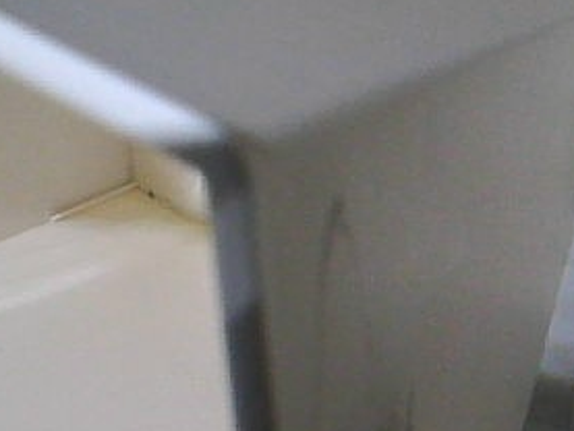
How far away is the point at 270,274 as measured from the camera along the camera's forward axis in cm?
8.5

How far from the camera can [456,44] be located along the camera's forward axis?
17.0cm

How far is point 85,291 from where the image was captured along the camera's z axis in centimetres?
49.3

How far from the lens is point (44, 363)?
41.4 cm

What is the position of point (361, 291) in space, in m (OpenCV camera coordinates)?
(0.009, 0.009, 0.117)

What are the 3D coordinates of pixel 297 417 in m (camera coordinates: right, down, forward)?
(0.001, 0.018, 0.093)

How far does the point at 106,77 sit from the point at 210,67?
0.02 m

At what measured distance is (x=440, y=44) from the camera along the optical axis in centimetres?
16.5

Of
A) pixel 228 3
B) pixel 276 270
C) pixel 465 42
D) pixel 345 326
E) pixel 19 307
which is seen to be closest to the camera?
pixel 276 270

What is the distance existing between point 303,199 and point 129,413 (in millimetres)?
309

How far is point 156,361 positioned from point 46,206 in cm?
18.0

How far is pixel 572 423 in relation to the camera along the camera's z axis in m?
0.80

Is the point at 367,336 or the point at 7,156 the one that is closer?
the point at 367,336

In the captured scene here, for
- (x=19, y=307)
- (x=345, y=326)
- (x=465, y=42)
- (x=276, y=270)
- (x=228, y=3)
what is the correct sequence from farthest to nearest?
(x=19, y=307) → (x=465, y=42) → (x=228, y=3) → (x=345, y=326) → (x=276, y=270)

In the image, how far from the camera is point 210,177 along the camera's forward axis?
0.267 feet

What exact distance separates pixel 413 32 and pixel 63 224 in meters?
0.45

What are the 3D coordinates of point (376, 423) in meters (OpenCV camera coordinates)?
(0.011, 0.026, 0.125)

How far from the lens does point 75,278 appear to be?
508 millimetres

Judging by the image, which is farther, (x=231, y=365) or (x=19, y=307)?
(x=19, y=307)

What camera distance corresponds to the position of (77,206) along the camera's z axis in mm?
638

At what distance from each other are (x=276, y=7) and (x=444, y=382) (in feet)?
0.23

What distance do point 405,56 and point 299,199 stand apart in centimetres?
5.8
